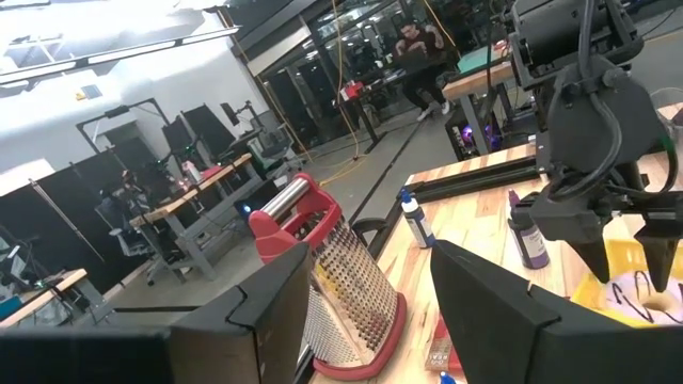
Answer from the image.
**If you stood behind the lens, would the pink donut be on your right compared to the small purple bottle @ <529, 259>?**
yes

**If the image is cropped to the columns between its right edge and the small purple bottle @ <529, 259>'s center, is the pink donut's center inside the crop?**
yes

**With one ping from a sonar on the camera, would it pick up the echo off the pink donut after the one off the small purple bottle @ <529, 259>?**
no

